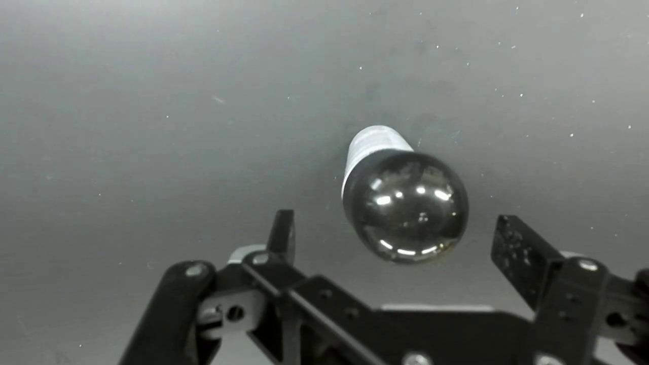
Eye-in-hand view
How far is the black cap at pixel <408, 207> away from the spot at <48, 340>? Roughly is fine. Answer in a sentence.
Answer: The distance is about 48 centimetres.
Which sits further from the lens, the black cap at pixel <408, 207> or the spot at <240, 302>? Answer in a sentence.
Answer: That would be the black cap at pixel <408, 207>.
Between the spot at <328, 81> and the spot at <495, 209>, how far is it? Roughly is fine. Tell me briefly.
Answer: Around 19 centimetres.
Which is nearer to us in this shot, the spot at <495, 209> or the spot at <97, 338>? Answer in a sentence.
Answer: The spot at <495, 209> is the nearer one.
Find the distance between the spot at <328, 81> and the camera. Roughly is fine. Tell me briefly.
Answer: Roughly 33 centimetres from the viewpoint.
